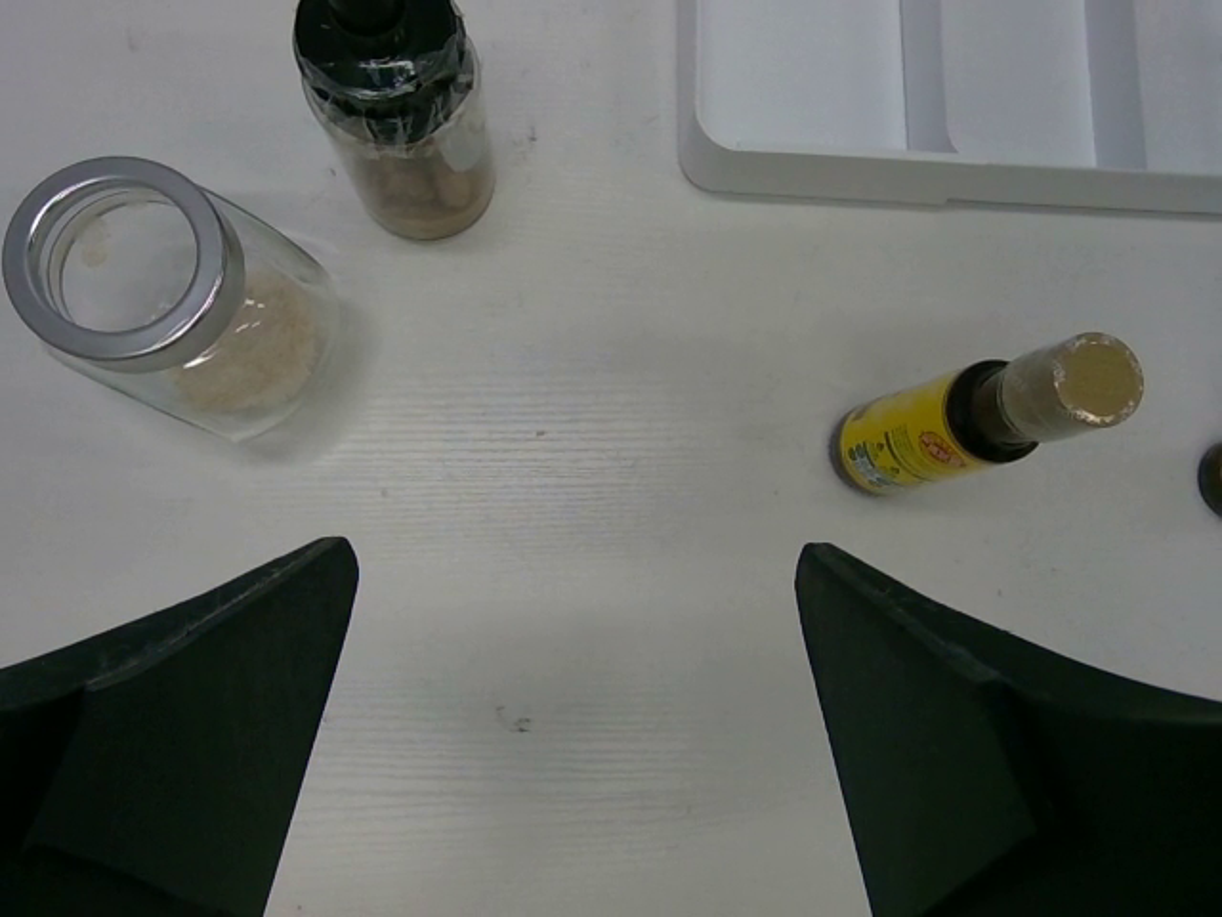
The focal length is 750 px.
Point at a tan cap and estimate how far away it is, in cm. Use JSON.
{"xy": [1075, 386], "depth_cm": 20.6}
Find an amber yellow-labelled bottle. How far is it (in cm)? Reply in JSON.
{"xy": [978, 419], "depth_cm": 24.3}
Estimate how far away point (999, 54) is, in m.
0.381
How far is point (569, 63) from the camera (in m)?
0.364
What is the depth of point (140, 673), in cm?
8.3
